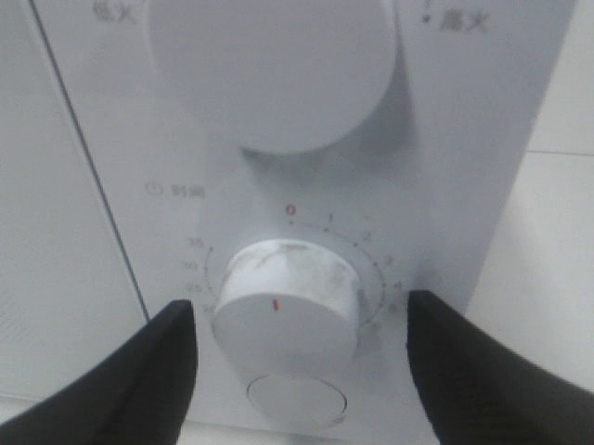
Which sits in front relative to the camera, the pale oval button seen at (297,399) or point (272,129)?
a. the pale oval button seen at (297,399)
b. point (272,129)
b. point (272,129)
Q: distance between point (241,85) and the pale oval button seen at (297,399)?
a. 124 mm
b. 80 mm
a. 124 mm
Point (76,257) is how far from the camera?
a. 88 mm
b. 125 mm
b. 125 mm
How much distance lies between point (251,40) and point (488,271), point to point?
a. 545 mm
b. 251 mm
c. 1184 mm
b. 251 mm
